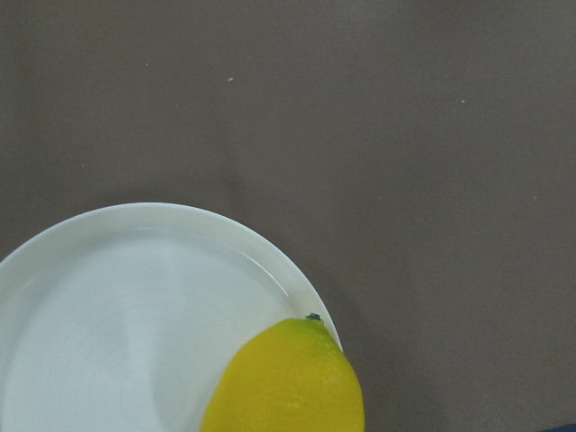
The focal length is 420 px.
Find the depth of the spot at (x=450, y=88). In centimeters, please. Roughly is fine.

23 cm

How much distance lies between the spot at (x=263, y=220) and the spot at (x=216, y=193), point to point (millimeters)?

28 mm

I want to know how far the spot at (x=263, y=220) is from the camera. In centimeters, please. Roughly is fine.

22 cm

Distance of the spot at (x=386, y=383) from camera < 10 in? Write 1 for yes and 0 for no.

1

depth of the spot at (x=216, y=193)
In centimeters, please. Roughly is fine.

22 cm

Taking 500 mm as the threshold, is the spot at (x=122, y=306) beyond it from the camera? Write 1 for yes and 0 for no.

0

